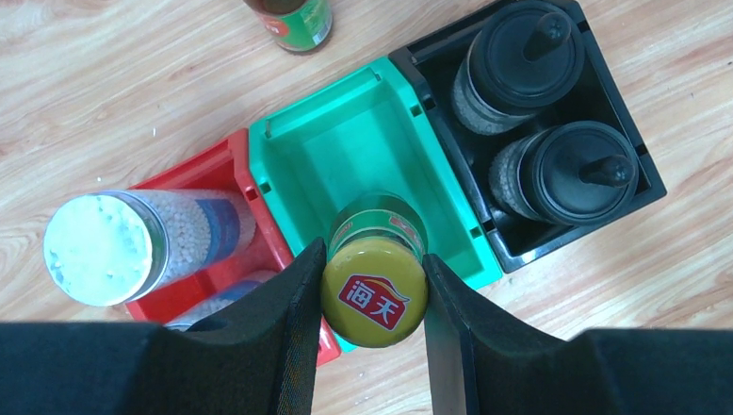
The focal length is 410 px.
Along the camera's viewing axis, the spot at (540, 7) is 225mm out.
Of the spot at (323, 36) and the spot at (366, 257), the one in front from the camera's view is the spot at (366, 257).
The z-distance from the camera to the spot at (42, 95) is 362mm.
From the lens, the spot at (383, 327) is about 119mm away.
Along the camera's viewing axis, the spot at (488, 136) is 335mm out.
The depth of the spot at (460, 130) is 335mm.
